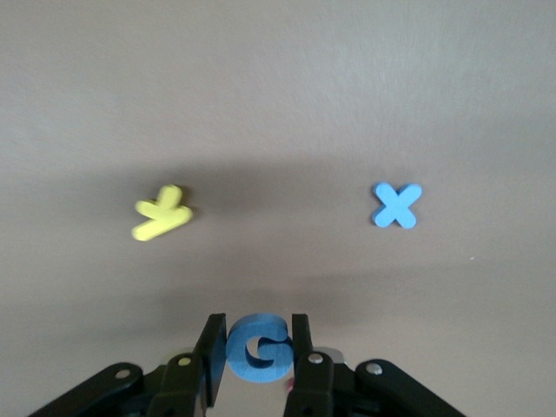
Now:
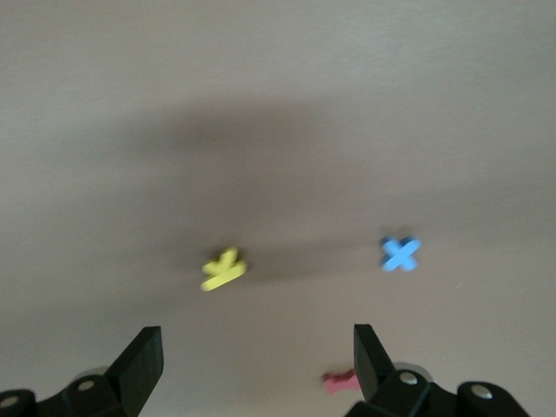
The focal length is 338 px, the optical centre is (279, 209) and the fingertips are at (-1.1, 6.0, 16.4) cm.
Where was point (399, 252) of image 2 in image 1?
[395, 202]
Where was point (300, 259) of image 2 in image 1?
[264, 205]
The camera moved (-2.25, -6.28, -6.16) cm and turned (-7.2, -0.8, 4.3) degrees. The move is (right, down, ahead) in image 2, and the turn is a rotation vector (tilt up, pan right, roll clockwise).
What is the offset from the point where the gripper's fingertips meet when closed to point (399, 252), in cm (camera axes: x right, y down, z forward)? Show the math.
In image 1: (395, 202)
Lens distortion: small
With the camera's turn undone = (395, 202) rotated by (7.2, 0.8, -4.3) degrees = (399, 150)
Parallax in y = 150 − 252 = -102 px
Pixels from centre = 150 − 209 = -59 px
Depth = (focal length × move down − pixels from centre × move ahead) / parallax = (338 × (-6.28) − (-59) × (-6.16)) / (-102) = (-2122.64 − 363.44) / (-102) = -2486.08 / (-102) = 24.4 cm
Right of the camera = (x − centre x) × depth / focal length = (399 − 279) × 24.4 / 338 = 8.7 cm
Down from the camera = (y − centre y) × depth / focal length = (252 − 209) × 24.4 / 338 = 3.1 cm
Offset = (right, down, depth) − fingertips = (8.7, 3.1, 24.4) − (-1.1, 6.0, 16.4) = (9.8, -2.9, 8.0) cm
Would the fingertips close on that exact spot? no
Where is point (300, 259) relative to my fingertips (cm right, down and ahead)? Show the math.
In image 1: (264, 205)
Lens distortion: small
With the camera's turn undone = (264, 205) rotated by (7.2, 0.8, -4.3) degrees = (267, 163)
Parallax in y = 163 − 259 = -96 px
Pixels from centre = 163 − 209 = -46 px
Depth = (focal length × move down − pixels from centre × move ahead) / parallax = (338 × (-6.28) − (-46) × (-6.16)) / (-96) = (-2122.64 − 283.36) / (-96) = -2406 / (-96) = 25.1 cm
Right of the camera = (x − centre x) × depth / focal length = (300 − 279) × 25.1 / 338 = 1.6 cm
Down from the camera = (y − centre y) × depth / focal length = (259 − 209) × 25.1 / 338 = 3.7 cm
Offset = (right, down, depth) − fingertips = (1.6, 3.7, 25.1) − (-1.1, 6.0, 16.4) = (2.7, -2.3, 8.7) cm
Would the fingertips close on that exact spot? no
